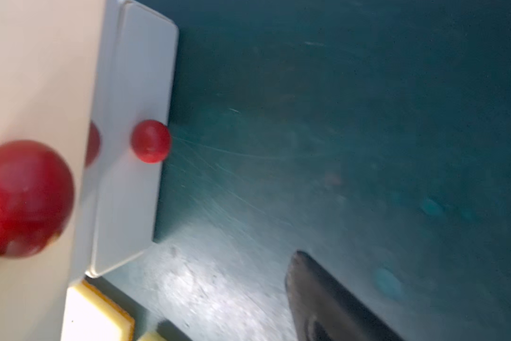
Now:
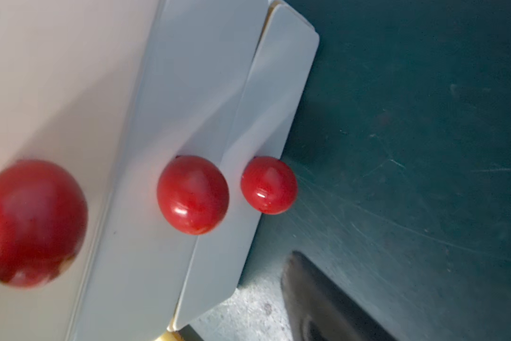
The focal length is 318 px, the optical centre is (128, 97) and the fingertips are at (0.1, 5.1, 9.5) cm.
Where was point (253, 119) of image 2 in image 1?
[130, 94]
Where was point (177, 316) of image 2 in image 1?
[95, 261]
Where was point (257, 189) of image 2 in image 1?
[141, 145]
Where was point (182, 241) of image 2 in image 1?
[84, 194]
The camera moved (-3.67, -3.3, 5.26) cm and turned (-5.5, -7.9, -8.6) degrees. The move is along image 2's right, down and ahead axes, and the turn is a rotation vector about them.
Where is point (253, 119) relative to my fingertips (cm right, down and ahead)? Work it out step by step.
Match in image 1: (130, 94)
Lens distortion: small
With the camera's turn undone = (130, 94) rotated by (5.5, 7.9, 8.6) degrees = (177, 67)
Shift in x = 177 - 253 = -76 px
Pixels from centre = 177 - 128 = 49 px
Depth = (focal length * move right - pixels from centre * move ahead) / shift = (318 * (-3.67) - 49 * 5.26) / (-76) = (-1167.06 - 257.74) / (-76) = -1424.8 / (-76) = 18.7 cm
Right of the camera = (x - centre x) * depth / focal length = (253 - 128) * 18.7 / 318 = 7.4 cm
Down from the camera = (y - centre y) * depth / focal length = (119 - 97) * 18.7 / 318 = 1.3 cm
From the fingertips = (right, down, depth) - fingertips = (7.4, 1.3, 18.7) - (0.1, 5.1, 9.5) = (7.3, -3.8, 9.2) cm
Between the fingers? no
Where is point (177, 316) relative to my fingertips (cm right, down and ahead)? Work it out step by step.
Match in image 1: (95, 261)
Lens distortion: small
With the camera's turn undone = (95, 261) rotated by (5.5, 7.9, 8.6) degrees = (119, 220)
Shift in y = 220 - 316 = -96 px
Pixels from centre = 220 - 97 = 123 px
Depth = (focal length * move down - pixels from centre * move ahead) / shift = (318 * (-3.3) - 123 * 5.26) / (-96) = (-1049.4 - 646.98) / (-96) = -1696.38 / (-96) = 17.7 cm
Right of the camera: about 2.8 cm
Down from the camera: about 11.4 cm
From the fingertips = (right, down, depth) - fingertips = (2.8, 11.4, 17.7) - (0.1, 5.1, 9.5) = (2.7, 6.3, 8.2) cm
Between the fingers? no
